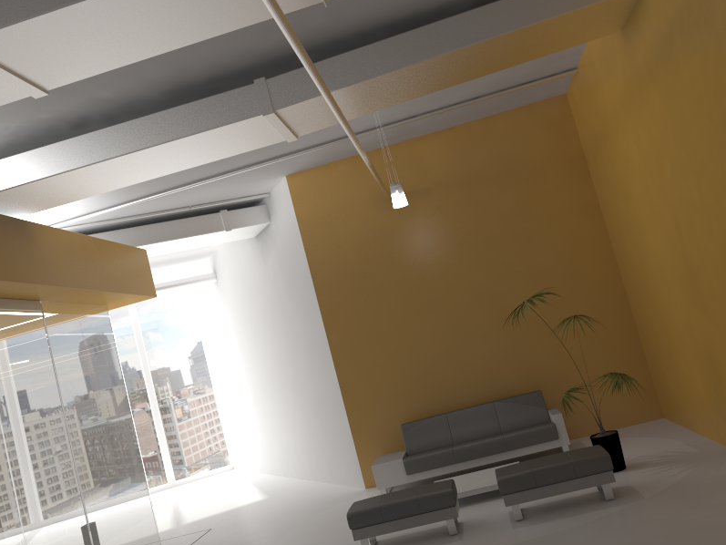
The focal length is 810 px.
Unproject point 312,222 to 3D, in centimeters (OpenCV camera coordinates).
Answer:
(-71, -70, 1139)

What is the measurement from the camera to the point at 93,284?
9431 mm

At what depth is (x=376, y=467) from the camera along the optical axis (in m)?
10.0

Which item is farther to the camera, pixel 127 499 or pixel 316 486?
pixel 316 486

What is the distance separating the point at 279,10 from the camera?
4.57m

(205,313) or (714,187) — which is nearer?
(714,187)

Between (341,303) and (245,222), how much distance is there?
86.9 inches

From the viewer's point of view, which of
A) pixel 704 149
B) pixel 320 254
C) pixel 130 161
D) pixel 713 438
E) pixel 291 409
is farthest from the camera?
pixel 291 409

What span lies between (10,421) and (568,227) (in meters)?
7.25

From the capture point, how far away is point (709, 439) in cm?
861

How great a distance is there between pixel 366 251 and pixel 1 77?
21.7 feet

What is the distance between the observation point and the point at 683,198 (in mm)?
7218

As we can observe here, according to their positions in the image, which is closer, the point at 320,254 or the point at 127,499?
the point at 127,499

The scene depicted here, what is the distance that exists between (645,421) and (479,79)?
16.2ft

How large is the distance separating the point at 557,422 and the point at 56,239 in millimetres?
6195

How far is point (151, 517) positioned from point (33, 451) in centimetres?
270

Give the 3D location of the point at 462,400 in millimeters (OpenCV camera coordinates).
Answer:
(1338, 1727, 10964)

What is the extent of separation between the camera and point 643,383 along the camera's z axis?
10.7m

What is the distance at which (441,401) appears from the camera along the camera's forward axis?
36.1ft

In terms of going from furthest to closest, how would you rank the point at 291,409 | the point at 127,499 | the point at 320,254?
the point at 291,409 → the point at 320,254 → the point at 127,499

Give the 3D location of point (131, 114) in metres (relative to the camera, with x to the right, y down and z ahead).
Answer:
(-2.19, -1.49, 7.57)

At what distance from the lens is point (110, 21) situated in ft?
16.0

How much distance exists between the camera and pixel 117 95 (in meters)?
7.03
